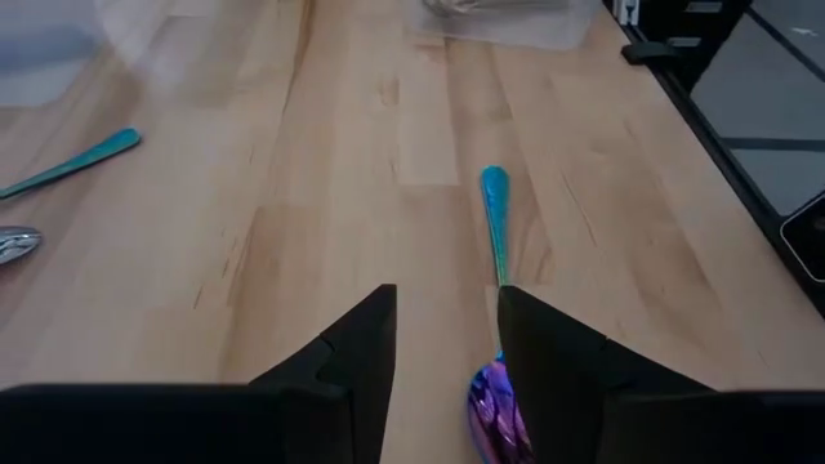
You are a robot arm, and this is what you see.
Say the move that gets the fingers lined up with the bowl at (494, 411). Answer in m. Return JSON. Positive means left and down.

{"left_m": -0.023, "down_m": 0.076}

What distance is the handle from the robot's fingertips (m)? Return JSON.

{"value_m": 0.173}

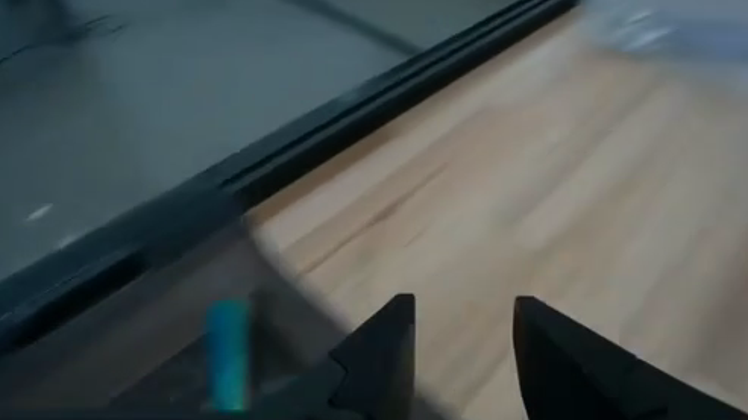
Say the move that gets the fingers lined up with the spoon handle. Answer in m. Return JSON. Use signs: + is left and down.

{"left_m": 0.108, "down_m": 0.079}

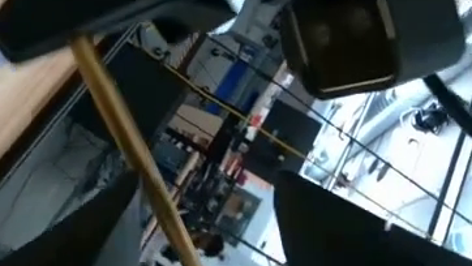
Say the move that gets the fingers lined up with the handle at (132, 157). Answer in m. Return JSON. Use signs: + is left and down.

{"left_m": 0.022, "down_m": -0.005}

